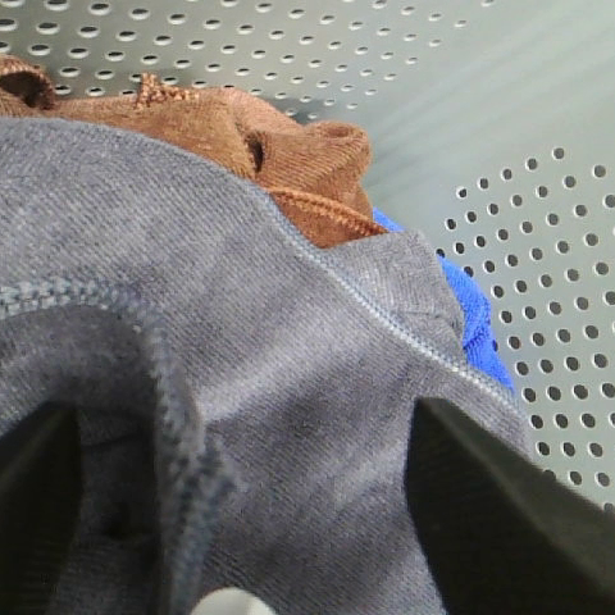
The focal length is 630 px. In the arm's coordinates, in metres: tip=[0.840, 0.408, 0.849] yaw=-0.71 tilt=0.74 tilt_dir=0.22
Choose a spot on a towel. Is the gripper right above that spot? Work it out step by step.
Towel: at (258, 347)
Where the gripper would land: (156, 437)
Error right in the image: about 0.033 m
Error up in the image: about 0.024 m
Image right, in the arm's axes = (cos(yaw), sin(yaw)) = (cos(-0.71), sin(-0.71)) = (0.758, -0.652)
Image up, in the arm's axes = (-sin(yaw), cos(yaw)) = (0.652, 0.758)
Move = error right * image right + error up * image up = 0.033 * (0.758, -0.652) + 0.024 * (0.652, 0.758) = (0.041, -0.003) m
Target = tip + move = (0.840, 0.408) + (0.041, -0.003) = (0.881, 0.405) m
Length of the move = sqrt(0.041^2 + (-0.003)^2) = 0.041 m
Lined up (within 0.02 m)? 0.041 >= 0.02, so no
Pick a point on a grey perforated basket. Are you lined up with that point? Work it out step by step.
Grey perforated basket: at (565, 245)
Where the gripper would land: (156, 437)
Error right in the image: about 0.145 m
Error up in the image: about 0.066 m
Image right, in the arm's axes = (cos(yaw), sin(yaw)) = (cos(-0.71), sin(-0.71)) = (0.758, -0.652)
Image up, in the arm's axes = (-sin(yaw), cos(yaw)) = (0.652, 0.758)
Move = error right * image right + error up * image up = 0.145 * (0.758, -0.652) + 0.066 * (0.652, 0.758) = (0.153, -0.045) m
Target = tip + move = (0.840, 0.408) + (0.153, -0.045) = (0.993, 0.363) m
Length of the move = sqrt(0.153^2 + (-0.045)^2) = 0.159 m
Lined up (within 0.02 m)? 0.159 >= 0.02, so no
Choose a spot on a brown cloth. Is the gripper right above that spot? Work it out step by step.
Brown cloth: at (283, 154)
Where the gripper would land: (156, 437)
Error right in the image: about 0.041 m
Error up in the image: about 0.086 m
Image right, in the arm's axes = (cos(yaw), sin(yaw)) = (cos(-0.71), sin(-0.71)) = (0.758, -0.652)
Image up, in the arm's axes = (-sin(yaw), cos(yaw)) = (0.652, 0.758)
Move = error right * image right + error up * image up = 0.041 * (0.758, -0.652) + 0.086 * (0.652, 0.758) = (0.087, 0.038) m
Target = tip + move = (0.840, 0.408) + (0.087, 0.038) = (0.927, 0.446) m
Length of the move = sqrt(0.087^2 + 0.038^2) = 0.095 m
Lined up (within 0.02 m)? 0.095 >= 0.02, so no
